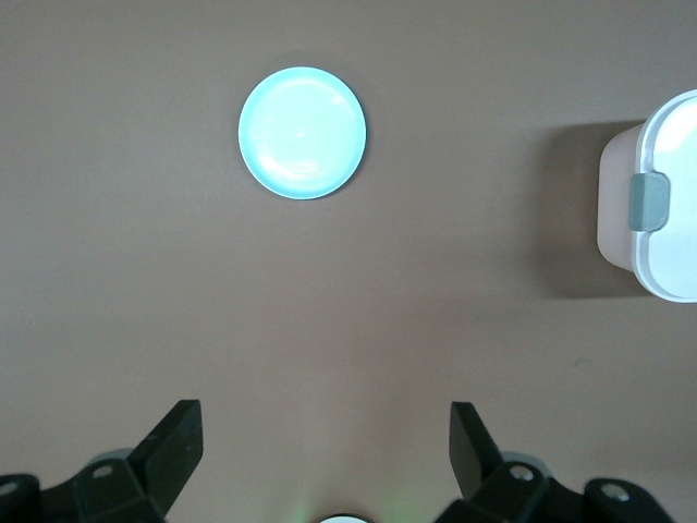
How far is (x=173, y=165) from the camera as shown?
0.640 metres

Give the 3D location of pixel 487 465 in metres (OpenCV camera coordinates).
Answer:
(0.037, 0.055, 0.115)

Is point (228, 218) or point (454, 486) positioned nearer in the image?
point (228, 218)

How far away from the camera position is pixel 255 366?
26.98 inches

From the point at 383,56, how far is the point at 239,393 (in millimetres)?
569

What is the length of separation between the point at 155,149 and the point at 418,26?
0.428m

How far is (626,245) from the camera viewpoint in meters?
0.530

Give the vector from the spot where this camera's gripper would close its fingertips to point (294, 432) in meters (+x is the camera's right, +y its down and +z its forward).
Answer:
(-0.085, 0.214, 0.536)

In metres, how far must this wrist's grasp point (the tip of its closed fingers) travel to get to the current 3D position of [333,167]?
0.505

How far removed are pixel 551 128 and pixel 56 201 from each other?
0.762 m

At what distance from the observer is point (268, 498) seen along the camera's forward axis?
0.722 m

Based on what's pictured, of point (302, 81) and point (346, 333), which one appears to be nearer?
point (302, 81)

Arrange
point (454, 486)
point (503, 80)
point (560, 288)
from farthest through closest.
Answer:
point (454, 486), point (560, 288), point (503, 80)

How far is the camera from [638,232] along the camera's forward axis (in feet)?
1.576

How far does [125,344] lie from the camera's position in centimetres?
68.9

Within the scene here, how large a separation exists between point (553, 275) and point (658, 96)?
0.948 ft

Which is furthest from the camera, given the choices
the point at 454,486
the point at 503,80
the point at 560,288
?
the point at 454,486

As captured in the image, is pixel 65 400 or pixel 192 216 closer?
pixel 192 216

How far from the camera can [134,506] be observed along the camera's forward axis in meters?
0.085

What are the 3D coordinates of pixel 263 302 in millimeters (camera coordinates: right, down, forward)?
(-141, 57, 668)

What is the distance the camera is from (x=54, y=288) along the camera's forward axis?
26.72 inches

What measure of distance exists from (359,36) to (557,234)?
410mm

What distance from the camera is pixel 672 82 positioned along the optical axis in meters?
0.592

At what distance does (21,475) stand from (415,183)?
583mm

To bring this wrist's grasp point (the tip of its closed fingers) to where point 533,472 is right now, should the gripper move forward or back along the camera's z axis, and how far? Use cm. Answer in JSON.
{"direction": "back", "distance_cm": 6.0}

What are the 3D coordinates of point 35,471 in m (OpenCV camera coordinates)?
(-0.554, 0.359, 0.733)

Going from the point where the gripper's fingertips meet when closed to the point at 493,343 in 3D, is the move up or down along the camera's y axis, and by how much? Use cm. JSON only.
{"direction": "down", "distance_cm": 6.0}
